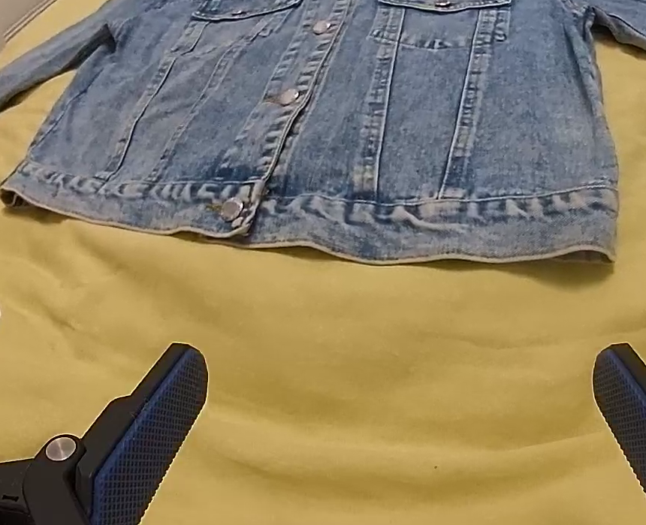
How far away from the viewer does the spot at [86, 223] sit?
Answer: 30.7 cm
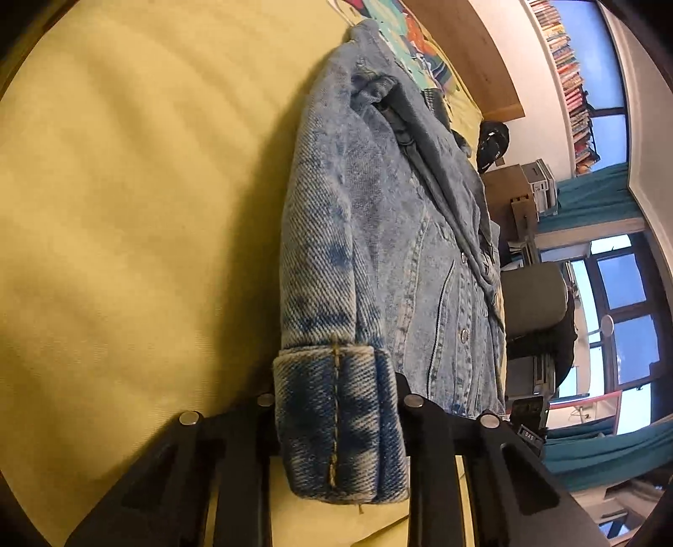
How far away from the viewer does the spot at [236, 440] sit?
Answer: 6.6 cm
